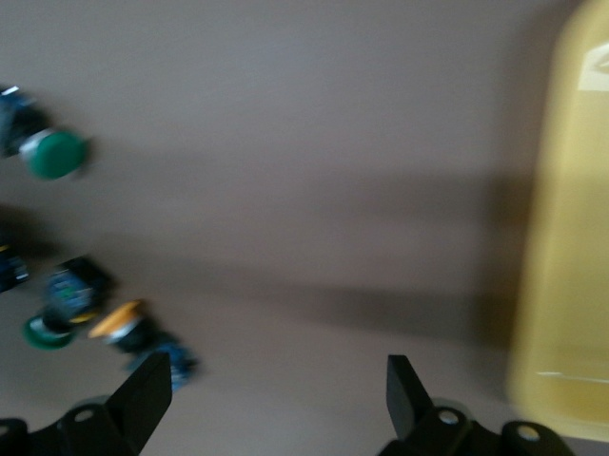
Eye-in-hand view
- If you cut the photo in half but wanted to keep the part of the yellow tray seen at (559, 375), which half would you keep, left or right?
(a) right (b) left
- (a) right
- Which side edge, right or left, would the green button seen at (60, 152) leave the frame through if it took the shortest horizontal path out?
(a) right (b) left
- (b) left
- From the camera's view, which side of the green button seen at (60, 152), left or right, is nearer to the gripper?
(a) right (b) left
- (a) right
